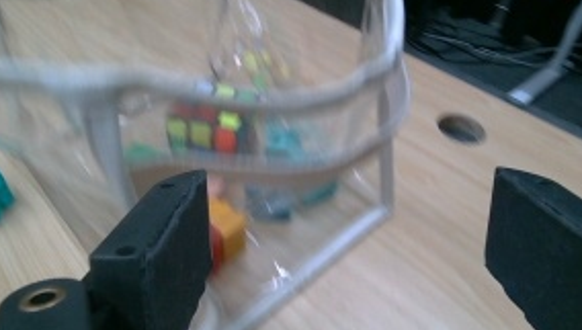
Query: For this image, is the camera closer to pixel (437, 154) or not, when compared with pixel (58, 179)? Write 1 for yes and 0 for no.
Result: 0
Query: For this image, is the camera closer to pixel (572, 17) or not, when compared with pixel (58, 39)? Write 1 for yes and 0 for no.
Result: 0
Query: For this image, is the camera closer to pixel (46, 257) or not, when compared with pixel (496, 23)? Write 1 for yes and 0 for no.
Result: 1
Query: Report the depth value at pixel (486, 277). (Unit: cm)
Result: 31.8 centimeters
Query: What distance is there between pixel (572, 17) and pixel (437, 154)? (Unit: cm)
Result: 173.6 centimeters
